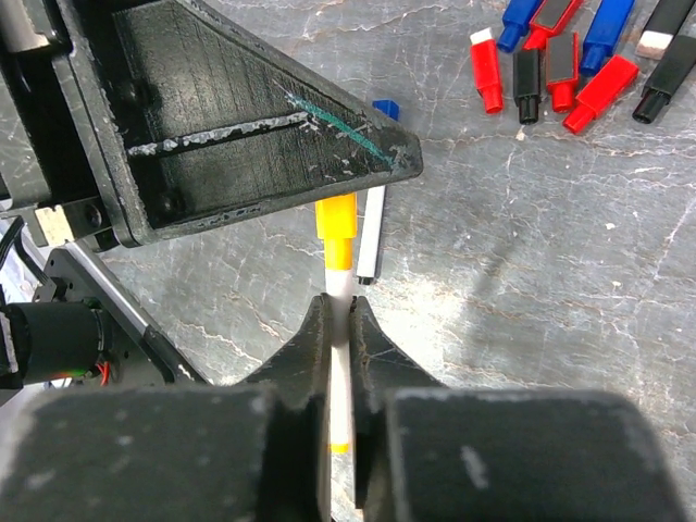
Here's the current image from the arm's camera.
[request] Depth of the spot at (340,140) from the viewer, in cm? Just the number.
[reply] 11.9
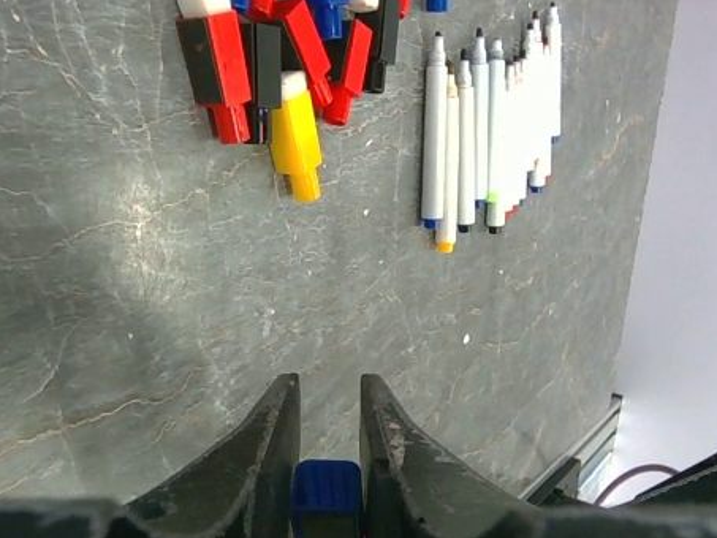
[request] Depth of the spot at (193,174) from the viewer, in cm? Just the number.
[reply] 17.8
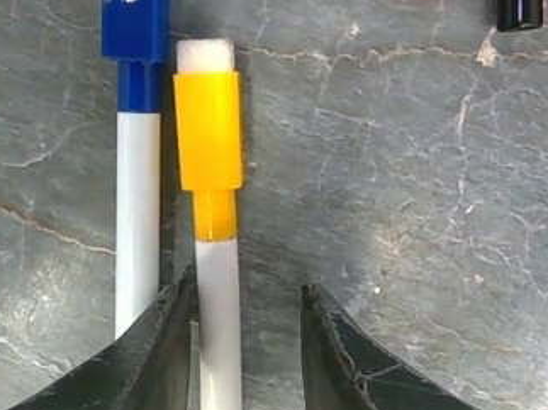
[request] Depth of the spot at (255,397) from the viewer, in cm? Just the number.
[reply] 15.5
